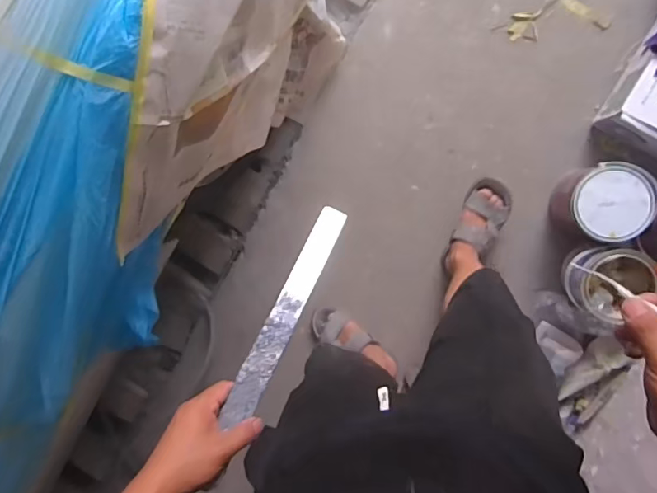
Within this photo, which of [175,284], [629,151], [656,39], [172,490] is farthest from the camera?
[175,284]

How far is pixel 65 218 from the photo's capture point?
642 mm

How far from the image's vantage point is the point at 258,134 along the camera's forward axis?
115.9cm

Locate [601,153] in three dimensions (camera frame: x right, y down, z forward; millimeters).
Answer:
(651, -223, 1170)

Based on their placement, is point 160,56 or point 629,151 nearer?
point 160,56

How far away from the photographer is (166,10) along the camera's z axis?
1.909 feet

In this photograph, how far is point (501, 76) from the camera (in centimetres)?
119.9

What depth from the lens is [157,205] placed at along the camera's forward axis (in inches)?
33.07

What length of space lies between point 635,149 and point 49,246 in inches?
46.84

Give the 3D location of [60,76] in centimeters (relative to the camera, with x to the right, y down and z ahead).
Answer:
(-31.3, -19.9, 54.8)

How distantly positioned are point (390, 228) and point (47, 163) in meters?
0.840

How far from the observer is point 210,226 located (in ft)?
4.636

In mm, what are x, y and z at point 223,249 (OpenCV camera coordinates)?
(-312, 7, 1435)

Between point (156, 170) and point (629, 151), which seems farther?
point (629, 151)

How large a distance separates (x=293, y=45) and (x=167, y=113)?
0.579 meters

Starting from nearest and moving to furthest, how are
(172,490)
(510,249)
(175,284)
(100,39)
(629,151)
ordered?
(172,490)
(100,39)
(629,151)
(510,249)
(175,284)

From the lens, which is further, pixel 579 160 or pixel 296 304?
pixel 579 160

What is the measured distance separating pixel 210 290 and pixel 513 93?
976mm

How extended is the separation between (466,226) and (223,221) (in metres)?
0.683

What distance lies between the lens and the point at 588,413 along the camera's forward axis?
1217 mm

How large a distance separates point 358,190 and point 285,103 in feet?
0.980

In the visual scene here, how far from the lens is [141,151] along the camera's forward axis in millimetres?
681

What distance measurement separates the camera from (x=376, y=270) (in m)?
1.275
